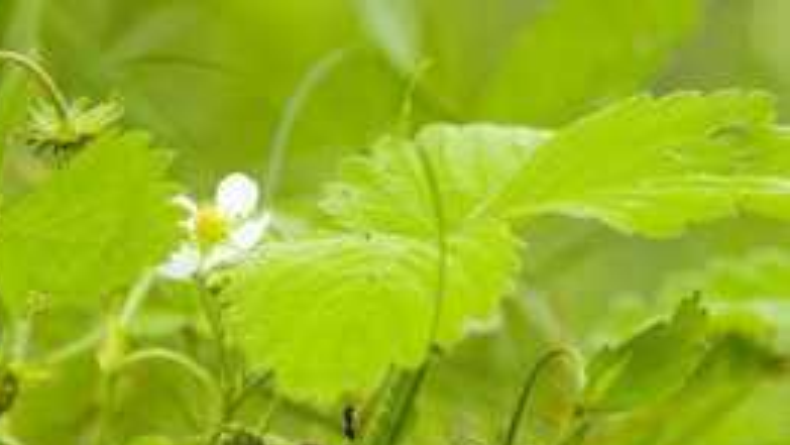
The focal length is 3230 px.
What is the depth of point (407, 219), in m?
0.328
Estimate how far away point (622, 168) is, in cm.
32.2
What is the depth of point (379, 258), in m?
0.319
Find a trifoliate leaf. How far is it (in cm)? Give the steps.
Position in the image: (364, 304)
Edges: (237, 331), (516, 267)
Apparent size = sqrt((516 - 237)^2 + (331 - 267)^2) = 286 px
Actual size ≈ 2.8 cm
Distance = focal length * actual size / apparent size = 3230 * 2.8 / 286 = 31.6 cm
